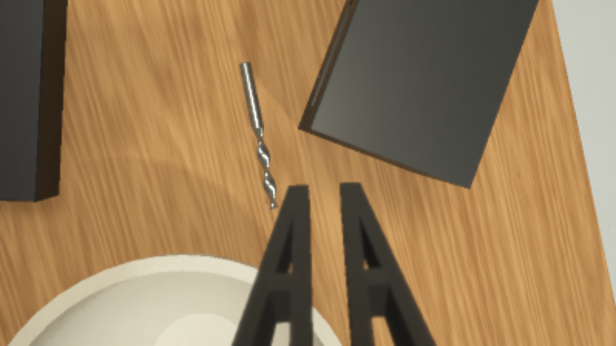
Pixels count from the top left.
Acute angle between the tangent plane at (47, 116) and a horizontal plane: 89°
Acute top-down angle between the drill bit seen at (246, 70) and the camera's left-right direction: 79°
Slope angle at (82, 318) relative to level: 62°
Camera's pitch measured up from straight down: 7°
